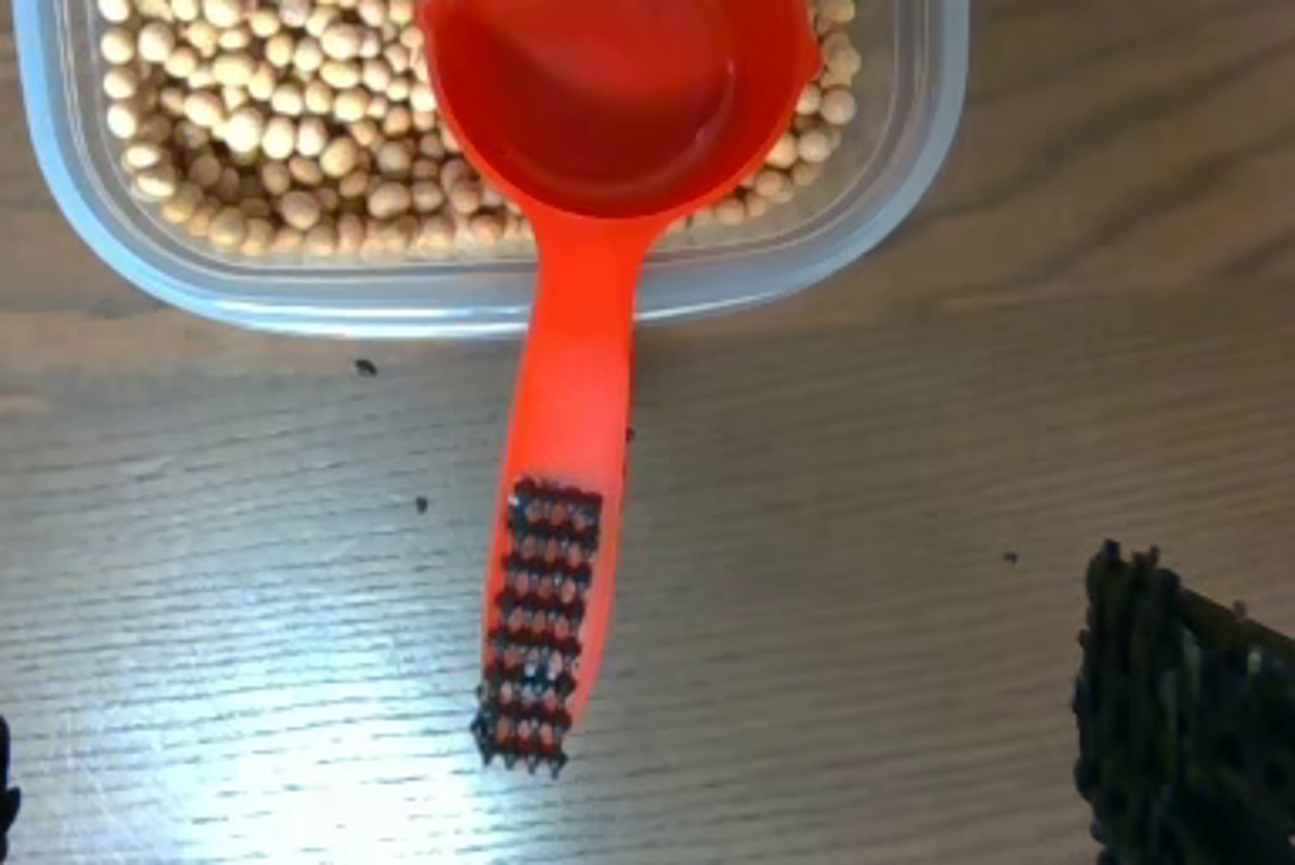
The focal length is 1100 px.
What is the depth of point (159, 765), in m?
0.27
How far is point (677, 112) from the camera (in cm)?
19.4
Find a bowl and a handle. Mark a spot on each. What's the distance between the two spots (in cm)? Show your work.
Bowl: at (721, 267), depth ≈ 19.7 cm
Handle: at (580, 348), depth ≈ 18.3 cm
Offset across the image ≈ 3.0 cm
Depth offset = 19.7 - 18.3 = 1.4 cm
Total distance = √(offset across the image² + depth offset²) = √(3.0² + 1.4²) = 3.3 cm
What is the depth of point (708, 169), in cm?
19.0
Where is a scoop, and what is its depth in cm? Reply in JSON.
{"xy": [617, 28], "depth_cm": 19.3}
